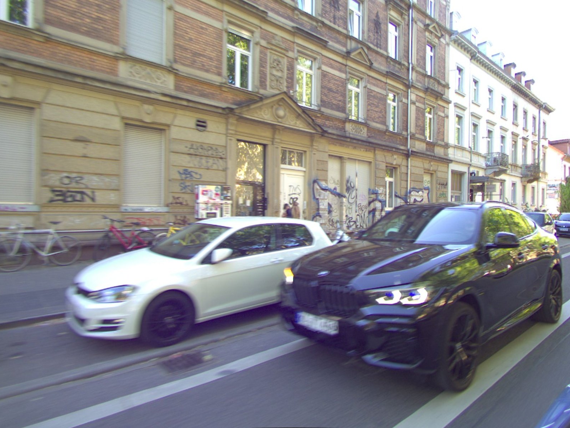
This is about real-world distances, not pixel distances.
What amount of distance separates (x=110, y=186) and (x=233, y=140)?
4.17 m

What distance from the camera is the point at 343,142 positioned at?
1591 centimetres

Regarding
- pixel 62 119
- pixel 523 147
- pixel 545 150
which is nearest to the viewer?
pixel 62 119

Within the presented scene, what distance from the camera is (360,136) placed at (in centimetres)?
1626

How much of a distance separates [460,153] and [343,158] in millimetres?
11474

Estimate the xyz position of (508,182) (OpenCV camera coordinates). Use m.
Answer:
(19.02, -2.58, 29.52)

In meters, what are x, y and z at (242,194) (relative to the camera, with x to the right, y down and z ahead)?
(-1.50, -0.67, 12.67)

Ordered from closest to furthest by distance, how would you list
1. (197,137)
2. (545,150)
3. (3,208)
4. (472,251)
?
1. (472,251)
2. (3,208)
3. (197,137)
4. (545,150)

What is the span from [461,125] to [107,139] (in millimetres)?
22109

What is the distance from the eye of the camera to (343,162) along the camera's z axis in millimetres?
16018

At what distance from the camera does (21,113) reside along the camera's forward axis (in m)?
8.62

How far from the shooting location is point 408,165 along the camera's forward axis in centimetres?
1918

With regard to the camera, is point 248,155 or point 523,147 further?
point 523,147

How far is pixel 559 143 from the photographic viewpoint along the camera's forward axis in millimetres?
46049

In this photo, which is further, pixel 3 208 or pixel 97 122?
pixel 97 122

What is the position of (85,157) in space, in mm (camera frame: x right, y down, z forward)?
(-5134, -1389, 9243)

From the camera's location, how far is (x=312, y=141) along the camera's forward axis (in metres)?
14.5

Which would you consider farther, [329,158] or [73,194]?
[329,158]

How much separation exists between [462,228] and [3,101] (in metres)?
9.98

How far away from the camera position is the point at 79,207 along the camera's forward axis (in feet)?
30.2

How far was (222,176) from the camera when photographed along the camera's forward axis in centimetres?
1183

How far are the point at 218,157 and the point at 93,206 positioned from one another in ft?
13.1

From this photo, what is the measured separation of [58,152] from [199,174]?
3.75 m
